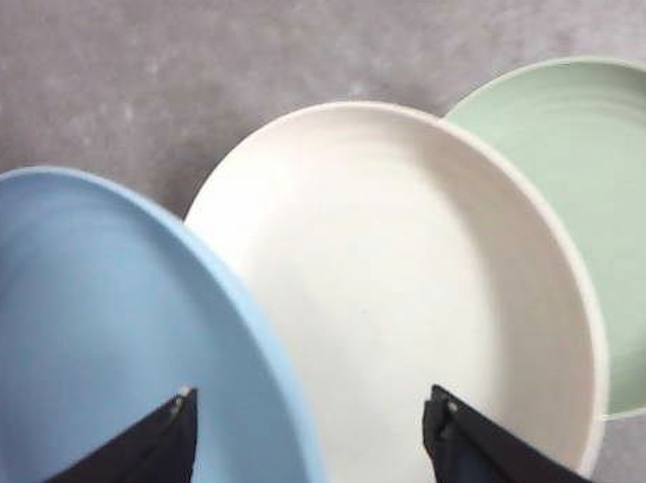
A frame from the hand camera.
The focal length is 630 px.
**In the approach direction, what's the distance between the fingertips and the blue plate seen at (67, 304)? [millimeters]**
85

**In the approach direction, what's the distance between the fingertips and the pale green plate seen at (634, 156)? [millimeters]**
236

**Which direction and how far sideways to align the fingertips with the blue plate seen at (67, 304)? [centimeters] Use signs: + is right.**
-8.4

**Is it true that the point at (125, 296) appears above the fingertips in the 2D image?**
yes

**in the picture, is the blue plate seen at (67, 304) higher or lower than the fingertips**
higher

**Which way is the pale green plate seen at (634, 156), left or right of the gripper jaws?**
right

